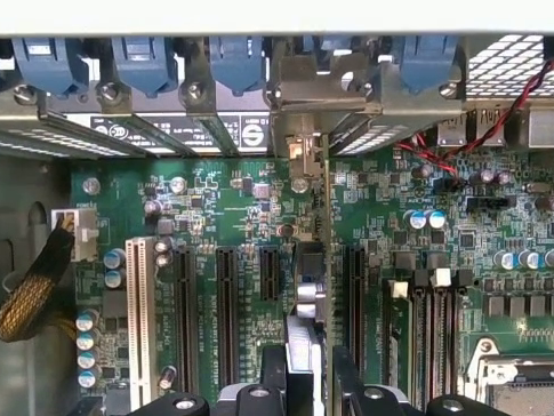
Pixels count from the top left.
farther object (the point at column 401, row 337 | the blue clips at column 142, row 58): The point at column 401, row 337
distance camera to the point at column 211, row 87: 107 millimeters
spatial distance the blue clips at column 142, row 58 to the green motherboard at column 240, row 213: 129 millimeters
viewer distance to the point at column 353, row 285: 215 millimeters
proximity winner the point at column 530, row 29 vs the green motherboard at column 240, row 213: The point at column 530, row 29
